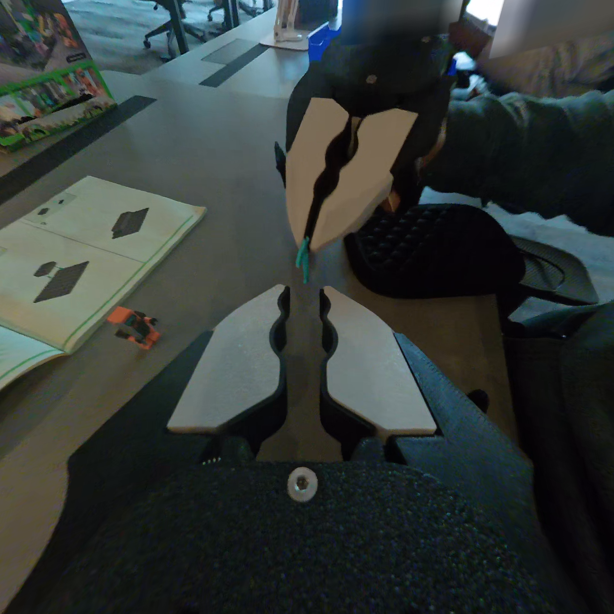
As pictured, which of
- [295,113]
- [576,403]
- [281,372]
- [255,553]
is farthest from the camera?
[576,403]

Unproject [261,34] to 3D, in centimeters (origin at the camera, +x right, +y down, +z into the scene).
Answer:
(-15.8, -94.7, 89.5)

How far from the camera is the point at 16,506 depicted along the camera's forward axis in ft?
0.52

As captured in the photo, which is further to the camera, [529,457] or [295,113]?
[529,457]

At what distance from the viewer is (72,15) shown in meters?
3.38

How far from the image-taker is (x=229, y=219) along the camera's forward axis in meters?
0.31

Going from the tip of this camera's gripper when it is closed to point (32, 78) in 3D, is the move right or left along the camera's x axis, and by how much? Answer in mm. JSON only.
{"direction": "left", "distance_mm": 378}

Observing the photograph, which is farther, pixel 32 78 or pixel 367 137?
pixel 32 78

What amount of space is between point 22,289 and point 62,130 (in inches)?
13.04

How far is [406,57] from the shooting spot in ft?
0.48

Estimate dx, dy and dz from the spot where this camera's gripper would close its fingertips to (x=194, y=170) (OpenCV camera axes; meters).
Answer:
(-0.155, -0.181, 0.215)

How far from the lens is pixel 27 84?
354mm

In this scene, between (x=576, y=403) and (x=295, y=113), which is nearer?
(x=295, y=113)

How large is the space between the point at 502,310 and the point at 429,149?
243 millimetres

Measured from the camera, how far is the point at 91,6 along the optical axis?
3.66 metres

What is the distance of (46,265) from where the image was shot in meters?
0.25

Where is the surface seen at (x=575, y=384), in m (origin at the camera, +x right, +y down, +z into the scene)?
(0.185, 0.054, 0.177)

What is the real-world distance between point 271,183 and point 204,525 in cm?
37.0

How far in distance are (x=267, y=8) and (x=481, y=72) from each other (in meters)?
4.60

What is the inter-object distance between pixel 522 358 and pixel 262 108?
1.826 feet

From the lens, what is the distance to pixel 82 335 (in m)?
0.21

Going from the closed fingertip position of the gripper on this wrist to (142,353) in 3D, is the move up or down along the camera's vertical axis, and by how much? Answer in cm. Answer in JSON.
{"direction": "down", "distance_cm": 4.8}

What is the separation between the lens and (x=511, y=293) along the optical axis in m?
0.32

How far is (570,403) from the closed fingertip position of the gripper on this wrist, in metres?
0.20

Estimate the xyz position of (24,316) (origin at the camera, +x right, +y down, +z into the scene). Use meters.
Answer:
(-0.242, 0.008, 0.221)

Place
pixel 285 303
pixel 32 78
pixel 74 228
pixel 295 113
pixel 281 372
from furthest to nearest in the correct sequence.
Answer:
pixel 32 78 → pixel 74 228 → pixel 295 113 → pixel 285 303 → pixel 281 372

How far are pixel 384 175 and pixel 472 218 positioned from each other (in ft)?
0.74
